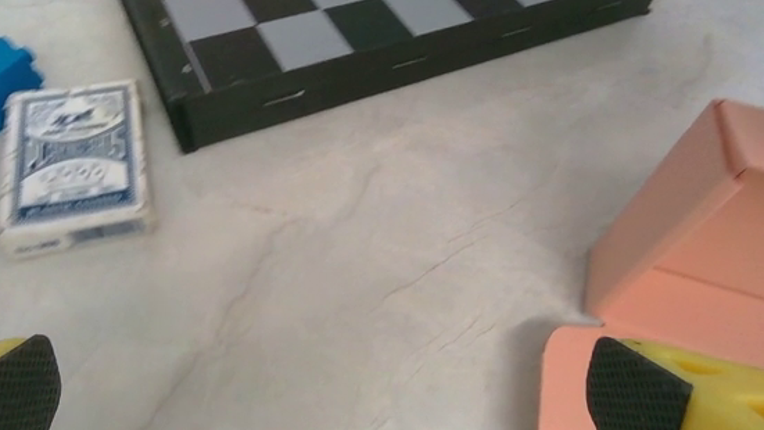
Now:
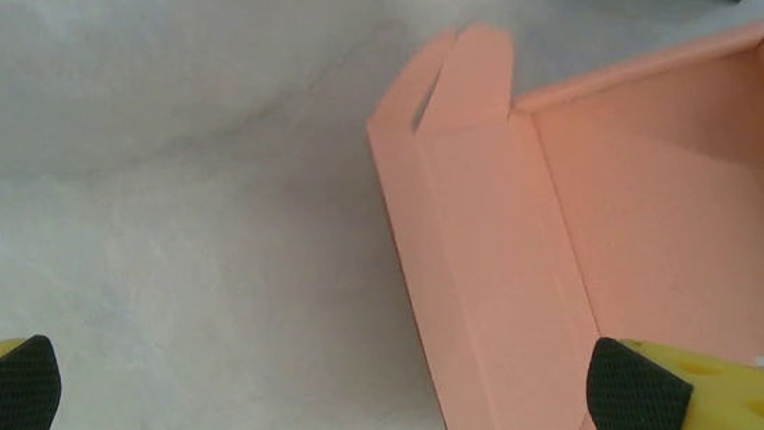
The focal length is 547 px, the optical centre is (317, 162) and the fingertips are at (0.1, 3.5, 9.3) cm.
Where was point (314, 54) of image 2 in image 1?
[210, 297]
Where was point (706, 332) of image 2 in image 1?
out of view
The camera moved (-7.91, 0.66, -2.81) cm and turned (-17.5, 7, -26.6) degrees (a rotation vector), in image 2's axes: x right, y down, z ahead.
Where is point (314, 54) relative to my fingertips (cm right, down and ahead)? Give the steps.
Same point in image 1: (210, 297)
Lens distortion: small
Corrected for the turn = (210, 297) rotated by (17.5, -7, 26.6) degrees = (130, 56)
Shift in x = 130 - 314 = -184 px
Pixels from centre = 130 - 317 = -187 px
Depth = (focal length * move right - pixels from centre * move ahead) / shift = (547 * (-7.91) - (-187) * (-2.81)) / (-184) = (-4326.77 - 525.47) / (-184) = -4852.24 / (-184) = 26.4 cm
Right of the camera = (x - centre x) * depth / focal length = (314 - 317) * 26.4 / 547 = -0.1 cm
Down from the camera = (y - centre y) * depth / focal length = (54 - 162) * 26.4 / 547 = -5.2 cm
Offset = (right, down, depth) - fingertips = (-0.1, -5.2, 26.4) - (0.1, 3.5, 9.3) = (-0.2, -8.7, 17.1) cm
Between the fingers? no
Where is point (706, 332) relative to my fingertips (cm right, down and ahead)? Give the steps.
Same point in image 1: out of view, so can't triangulate
Estimated depth ~ 21.8 cm
Right of the camera ~ 15.7 cm
Down from the camera ~ 6.9 cm
Offset = (right, down, depth) - fingertips = (15.7, 6.9, 21.8) - (0.1, 3.5, 9.3) = (15.6, 3.4, 12.5) cm
Between the fingers? no
